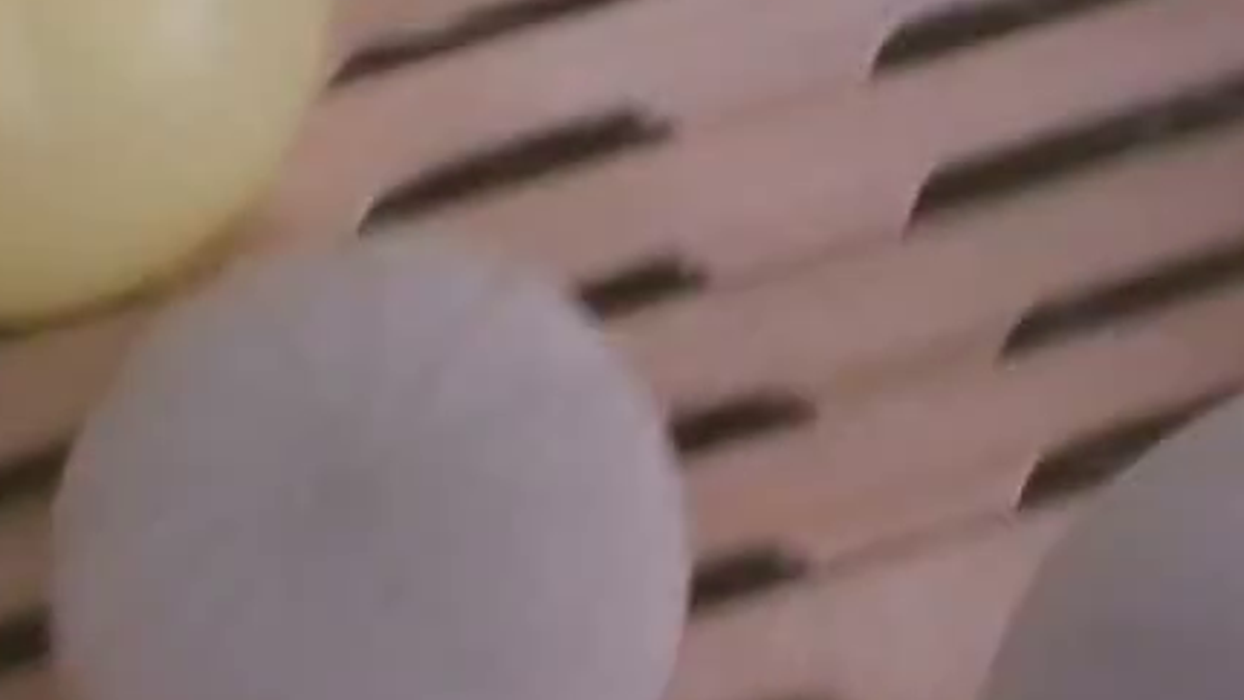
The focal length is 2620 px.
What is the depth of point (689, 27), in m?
0.243
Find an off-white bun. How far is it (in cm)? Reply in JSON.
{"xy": [377, 533], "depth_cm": 19.8}
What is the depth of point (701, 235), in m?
0.236
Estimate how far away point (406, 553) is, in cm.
19.8
